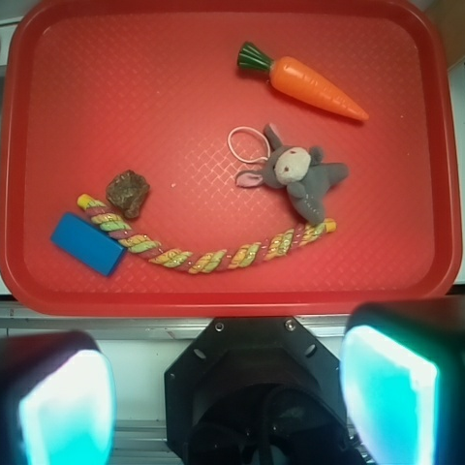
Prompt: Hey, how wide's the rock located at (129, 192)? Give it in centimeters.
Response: Best guess: 3.3 cm.

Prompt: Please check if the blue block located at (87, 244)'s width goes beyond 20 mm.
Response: Yes

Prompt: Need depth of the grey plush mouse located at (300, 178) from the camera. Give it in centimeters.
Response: I'd estimate 25.4 cm.

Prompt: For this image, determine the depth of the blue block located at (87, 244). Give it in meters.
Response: Depth: 0.269 m.

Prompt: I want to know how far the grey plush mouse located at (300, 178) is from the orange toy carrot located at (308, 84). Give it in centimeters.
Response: Roughly 8.8 cm.

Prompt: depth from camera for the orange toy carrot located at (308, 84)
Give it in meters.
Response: Roughly 0.272 m.

